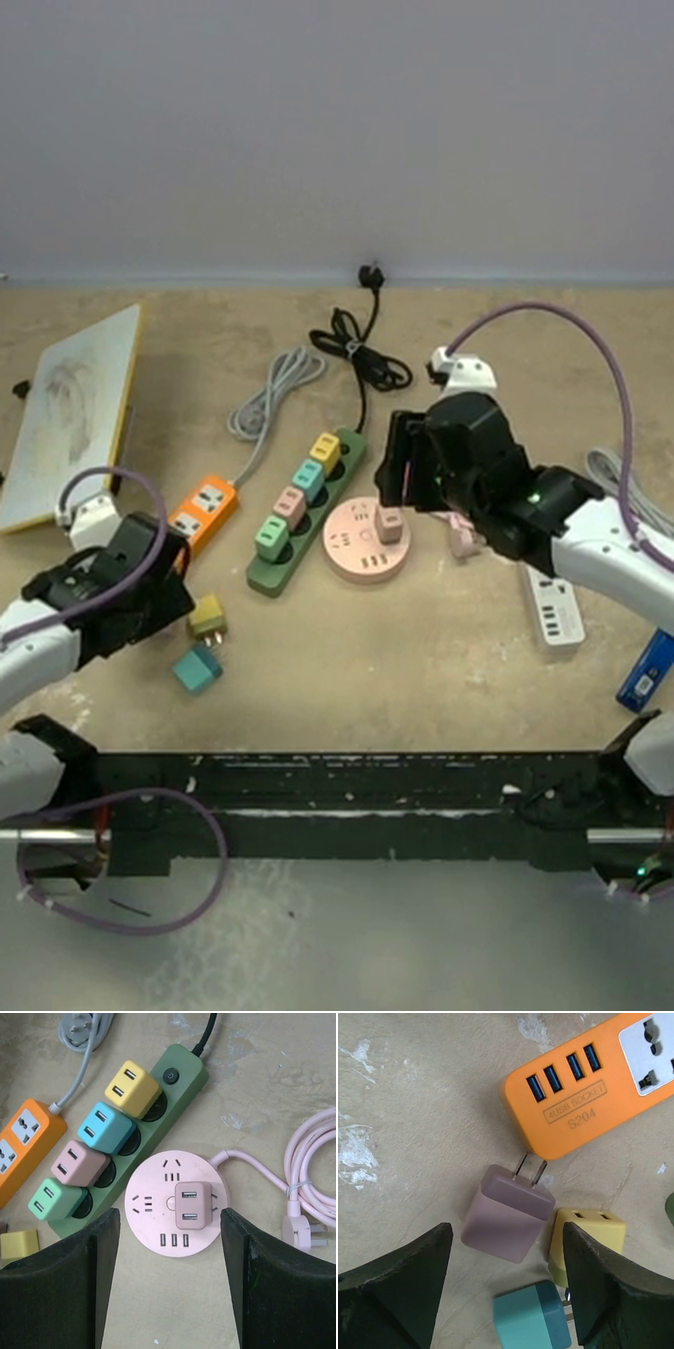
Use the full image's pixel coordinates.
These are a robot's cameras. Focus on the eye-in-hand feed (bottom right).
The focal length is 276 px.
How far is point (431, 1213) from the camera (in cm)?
17.0
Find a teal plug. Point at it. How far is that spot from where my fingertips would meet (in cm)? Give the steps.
Where the fingertips would meet: at (507, 1228), depth ≈ 14.8 cm
Teal plug: at (529, 1321), depth ≈ 17.1 cm
Forward = object depth - fingertip depth = 17.1 - 14.8 = 2.3 cm
Right of the fingertips ≈ 1.3 cm
Down from the fingertips ≈ 6.2 cm
Total distance = sqrt(forward^2 + right^2 + down^2) = sqrt(2.3^2 + 1.3^2 + 6.2^2) = 6.7 cm
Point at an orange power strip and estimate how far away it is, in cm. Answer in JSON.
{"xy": [610, 1074], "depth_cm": 13.5}
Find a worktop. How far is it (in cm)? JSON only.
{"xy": [399, 1116], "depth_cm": 15.3}
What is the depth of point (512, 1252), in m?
0.158
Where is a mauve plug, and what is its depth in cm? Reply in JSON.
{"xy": [508, 1218], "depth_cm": 15.1}
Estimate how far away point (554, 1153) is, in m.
0.141
